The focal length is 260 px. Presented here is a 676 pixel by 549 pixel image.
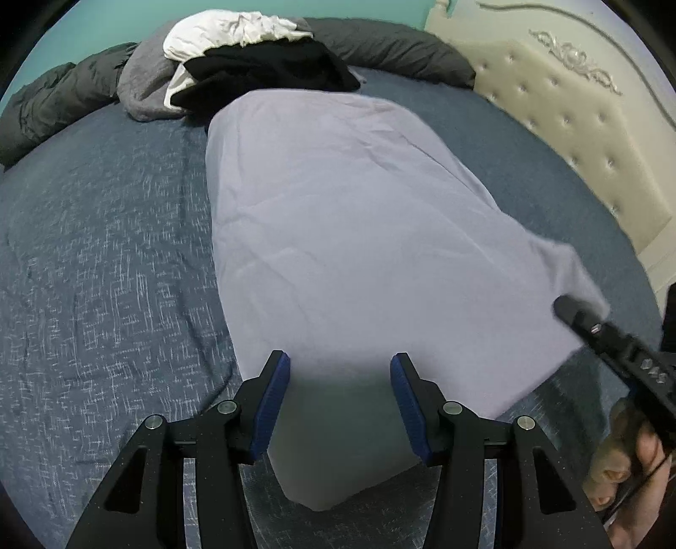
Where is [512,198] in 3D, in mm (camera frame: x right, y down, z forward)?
(257, -134, 308)

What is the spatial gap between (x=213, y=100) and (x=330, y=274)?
325mm

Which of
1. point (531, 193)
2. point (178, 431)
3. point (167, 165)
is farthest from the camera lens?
point (531, 193)

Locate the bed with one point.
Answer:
[105, 262]

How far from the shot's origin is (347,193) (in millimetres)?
180

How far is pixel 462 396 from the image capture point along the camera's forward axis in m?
0.13

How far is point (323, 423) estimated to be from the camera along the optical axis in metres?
0.12

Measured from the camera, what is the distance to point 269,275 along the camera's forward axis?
15.1 cm

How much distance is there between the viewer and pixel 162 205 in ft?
0.66

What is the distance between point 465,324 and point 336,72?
441mm

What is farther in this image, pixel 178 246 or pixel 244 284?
pixel 178 246

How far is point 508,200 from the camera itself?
301 millimetres

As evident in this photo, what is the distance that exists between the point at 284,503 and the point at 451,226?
215 mm

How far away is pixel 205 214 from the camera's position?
0.670ft

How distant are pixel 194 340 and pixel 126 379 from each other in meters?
0.06

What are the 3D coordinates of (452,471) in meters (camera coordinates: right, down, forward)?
(0.028, 0.045, 0.048)

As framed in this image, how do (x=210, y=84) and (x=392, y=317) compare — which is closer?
(x=392, y=317)

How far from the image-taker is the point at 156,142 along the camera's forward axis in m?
0.27
